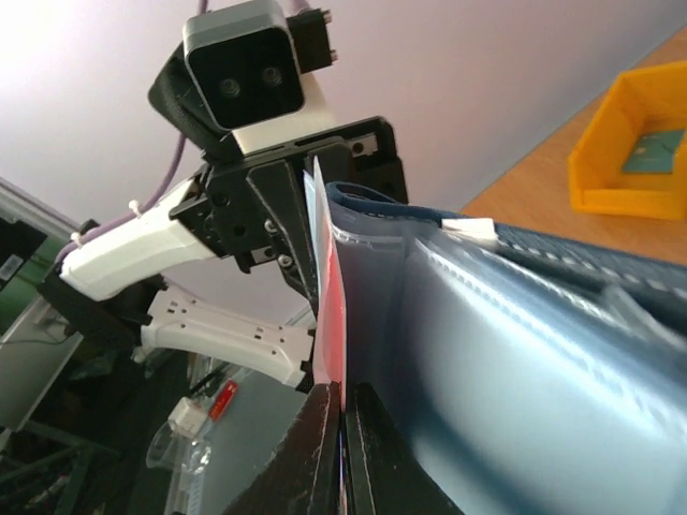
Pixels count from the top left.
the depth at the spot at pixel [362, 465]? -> 6.2 centimetres
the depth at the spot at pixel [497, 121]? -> 72.1 centimetres
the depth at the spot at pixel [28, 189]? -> 68.5 centimetres
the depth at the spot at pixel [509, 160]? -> 76.5 centimetres
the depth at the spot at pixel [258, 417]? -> 79.8 centimetres
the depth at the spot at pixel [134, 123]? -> 65.0 centimetres
